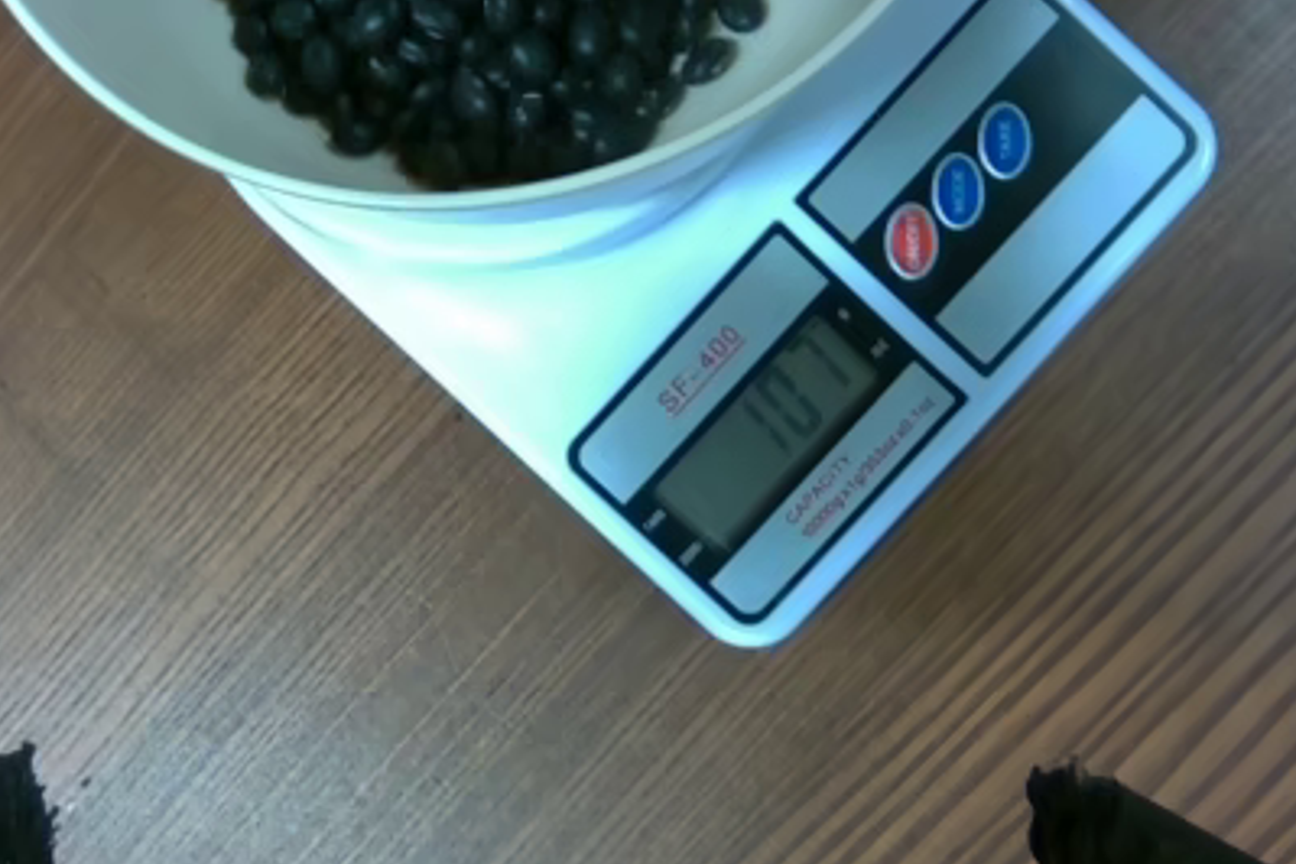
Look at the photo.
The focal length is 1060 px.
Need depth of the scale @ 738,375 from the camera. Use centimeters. about 22.3 cm
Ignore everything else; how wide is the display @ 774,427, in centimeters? about 2.1 cm
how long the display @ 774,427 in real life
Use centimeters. about 5.1 cm
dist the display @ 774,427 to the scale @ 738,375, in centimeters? about 1.3 cm
